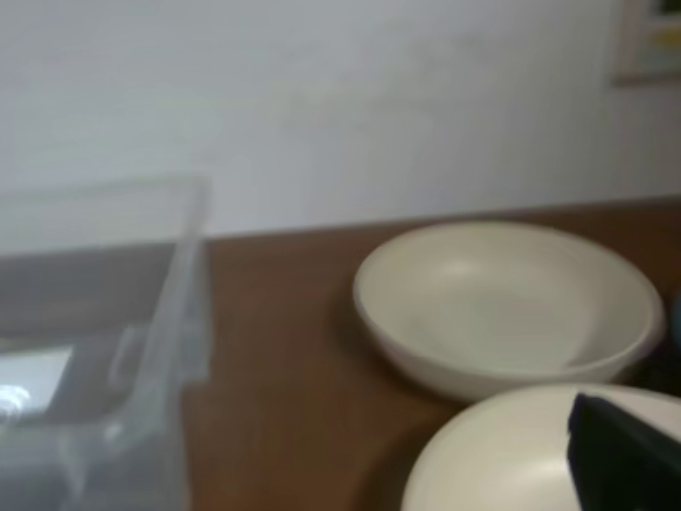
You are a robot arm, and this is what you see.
Find the distance between the white bowl at (504, 307) and the camera. Report lengths in centimetres. Roughly is fine. Answer: About 46 cm from the camera.
Left of the end effector or right of it, where's the white bowl at (504, 307)? Answer: Going by the photo, right.
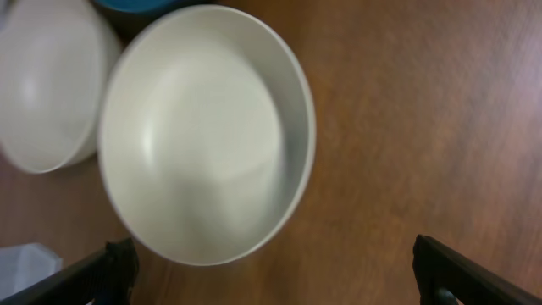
Find the distance between the white bowl at (207, 132) and the camera. Report lengths in centimetres. Roughly is fine. Answer: About 26 cm from the camera.
Left of the end effector or right of it, where's the white bowl at (207, 132)? Answer: Going by the photo, left.
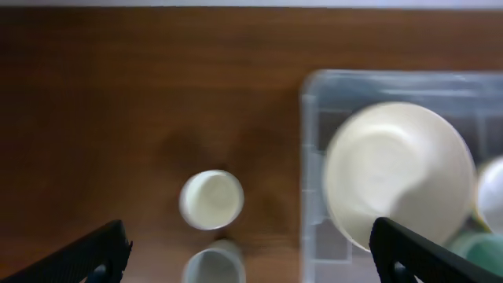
Find the distance between the white bowl at (398, 177) and the camera. Report lengths in centimetres. Roughly is fine. Answer: About 39 cm from the camera.
Left of the end effector or right of it, where's the white bowl at (398, 177)? Answer: Going by the photo, right.
